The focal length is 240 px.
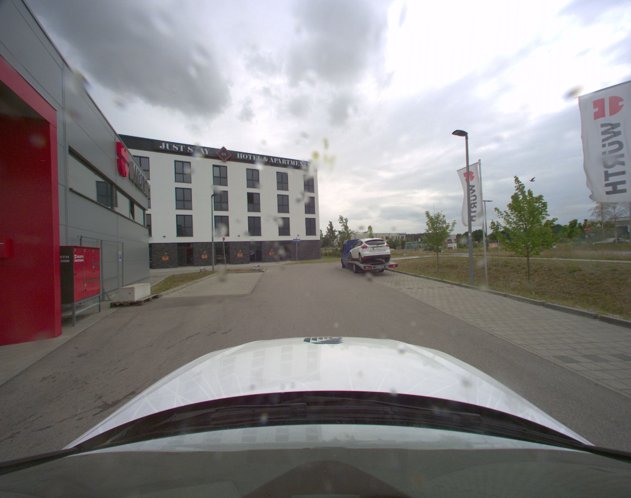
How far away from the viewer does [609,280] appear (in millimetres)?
9903

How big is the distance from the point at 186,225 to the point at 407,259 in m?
25.3

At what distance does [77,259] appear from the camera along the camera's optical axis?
5166 mm

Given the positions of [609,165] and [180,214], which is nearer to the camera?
[609,165]

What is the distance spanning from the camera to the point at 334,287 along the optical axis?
9.64 metres

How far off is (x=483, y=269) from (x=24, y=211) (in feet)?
68.2

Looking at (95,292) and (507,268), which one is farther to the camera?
(507,268)

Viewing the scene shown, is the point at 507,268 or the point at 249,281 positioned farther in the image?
the point at 507,268

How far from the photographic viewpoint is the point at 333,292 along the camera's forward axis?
8.54 m

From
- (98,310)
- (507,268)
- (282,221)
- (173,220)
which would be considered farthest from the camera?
(282,221)

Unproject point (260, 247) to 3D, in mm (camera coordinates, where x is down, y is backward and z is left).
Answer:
(37, -32032, 8035)

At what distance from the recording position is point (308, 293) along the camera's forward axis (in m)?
8.25

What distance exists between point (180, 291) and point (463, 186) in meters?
17.5

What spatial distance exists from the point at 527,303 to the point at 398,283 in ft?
14.7

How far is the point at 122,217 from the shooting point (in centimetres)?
1032

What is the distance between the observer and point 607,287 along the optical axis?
9702 mm

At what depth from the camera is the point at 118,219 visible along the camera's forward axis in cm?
987

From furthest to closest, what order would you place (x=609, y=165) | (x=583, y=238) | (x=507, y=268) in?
(x=583, y=238), (x=507, y=268), (x=609, y=165)

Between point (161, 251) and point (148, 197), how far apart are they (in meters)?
13.9

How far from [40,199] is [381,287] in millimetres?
9289

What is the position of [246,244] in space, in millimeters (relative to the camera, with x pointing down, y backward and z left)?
(-403, -30853, 9574)

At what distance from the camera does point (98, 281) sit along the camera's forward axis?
20.0 ft

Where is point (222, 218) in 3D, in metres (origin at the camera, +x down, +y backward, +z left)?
(-3.63, -29.93, 12.31)
